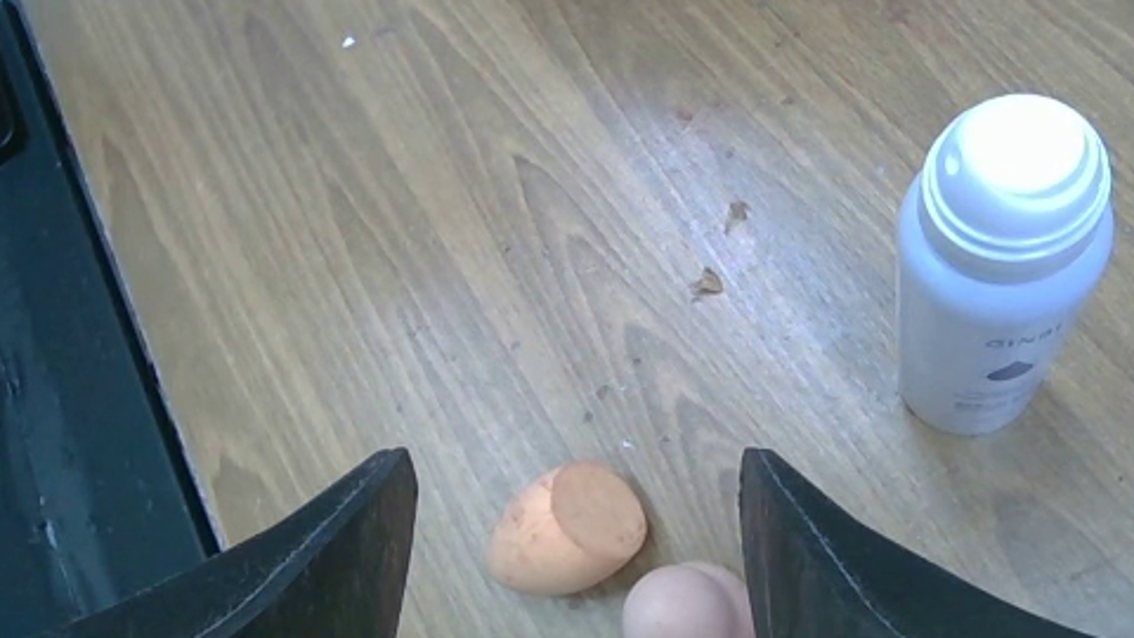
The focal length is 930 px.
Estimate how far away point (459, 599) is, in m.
0.33
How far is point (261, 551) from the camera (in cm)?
10.1
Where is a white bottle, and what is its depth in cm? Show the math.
Pixel: (1007, 216)
Edge pixels: (898, 264), (1104, 264)
Span in pixels = 1104 - 898 = 206 px
True span ~ 4.0 cm
Distance from the camera = focal length * true span / span in pixels = 930 * 4.0 / 206 = 18.1 cm
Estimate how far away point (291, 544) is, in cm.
10.4
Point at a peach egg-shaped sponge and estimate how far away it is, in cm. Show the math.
Pixel: (575, 523)
Edge pixels: (497, 579), (630, 489)
Span in pixels = sqrt((630 - 497)**2 + (579 - 489)**2) = 161 px
True span ~ 5.3 cm
Distance from the camera = focal length * true span / span in pixels = 930 * 5.3 / 161 = 30.6 cm
